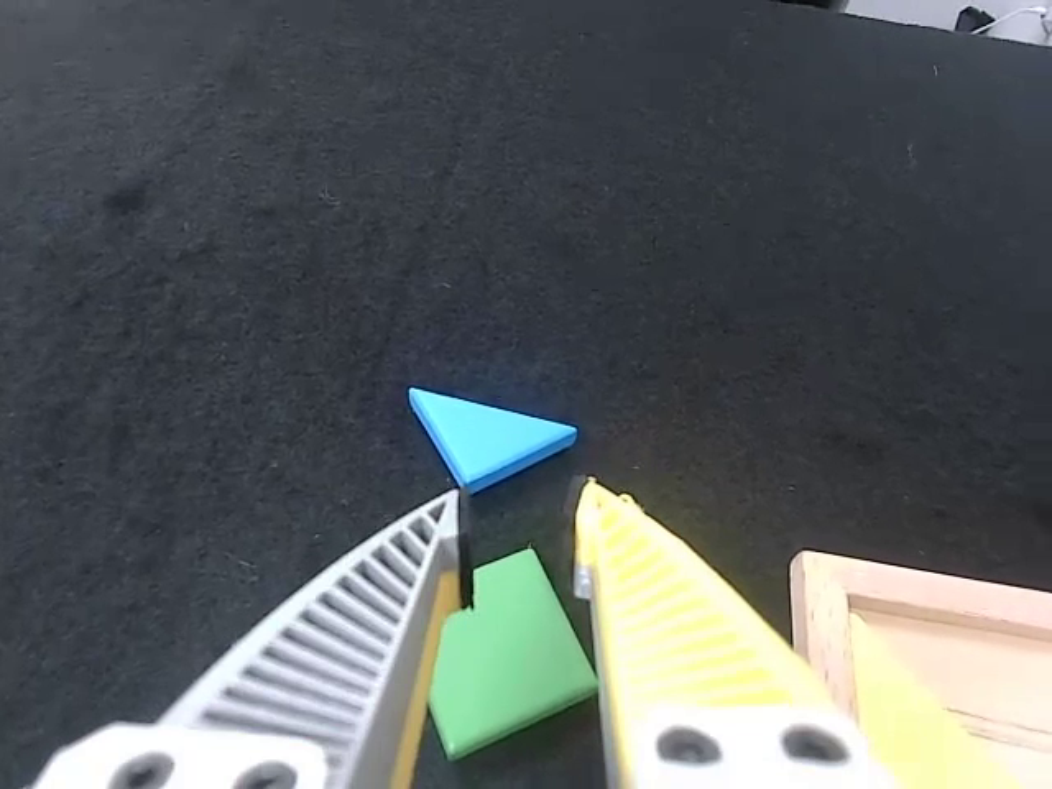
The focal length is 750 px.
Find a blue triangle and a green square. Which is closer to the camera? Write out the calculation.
Blue triangle: pixel (487, 444), depth ≈ 17.0 cm
Green square: pixel (513, 666), depth ≈ 14.2 cm
Depths: 14.2 < 17.0
Closer to the camera: green square
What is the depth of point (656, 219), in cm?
22.8
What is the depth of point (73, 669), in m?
0.144
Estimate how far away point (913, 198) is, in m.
0.241
